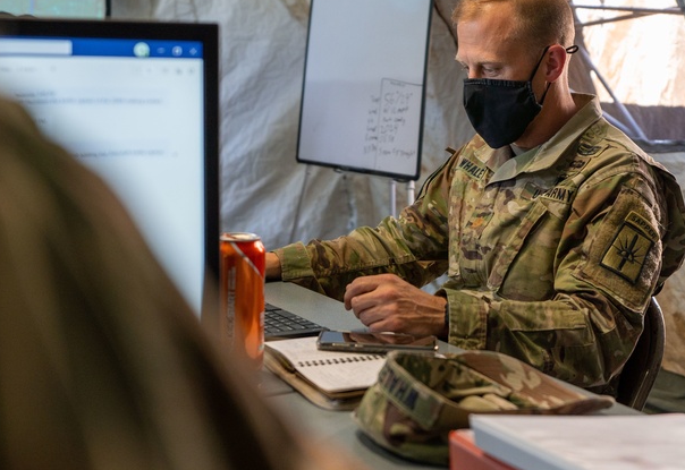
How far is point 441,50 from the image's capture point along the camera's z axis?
3.59 m

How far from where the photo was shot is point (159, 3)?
13.7 ft

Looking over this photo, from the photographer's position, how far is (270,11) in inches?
162

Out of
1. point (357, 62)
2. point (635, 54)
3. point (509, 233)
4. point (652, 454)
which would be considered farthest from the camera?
point (357, 62)

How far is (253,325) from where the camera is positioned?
1098 mm

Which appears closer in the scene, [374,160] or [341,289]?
[341,289]

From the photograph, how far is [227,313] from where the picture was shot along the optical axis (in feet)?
3.52

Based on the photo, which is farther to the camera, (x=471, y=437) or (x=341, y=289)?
(x=341, y=289)

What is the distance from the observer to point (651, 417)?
888 millimetres

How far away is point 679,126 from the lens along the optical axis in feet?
9.46

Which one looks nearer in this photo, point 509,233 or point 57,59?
point 57,59

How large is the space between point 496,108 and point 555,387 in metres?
0.97

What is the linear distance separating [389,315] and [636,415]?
1.54 ft

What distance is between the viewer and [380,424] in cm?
91

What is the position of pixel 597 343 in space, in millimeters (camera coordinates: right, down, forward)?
(405, 172, 1475)

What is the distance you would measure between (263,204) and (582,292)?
110 inches

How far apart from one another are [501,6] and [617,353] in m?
0.76

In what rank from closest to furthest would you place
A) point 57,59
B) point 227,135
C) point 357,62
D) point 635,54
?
point 57,59
point 635,54
point 357,62
point 227,135

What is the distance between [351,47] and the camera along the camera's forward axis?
3585 millimetres

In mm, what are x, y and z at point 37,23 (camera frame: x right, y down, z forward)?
(-303, -211, 892)

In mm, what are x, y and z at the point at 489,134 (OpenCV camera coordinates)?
(302, -208, 1878)

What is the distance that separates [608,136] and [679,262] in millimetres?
269

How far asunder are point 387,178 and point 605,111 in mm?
900
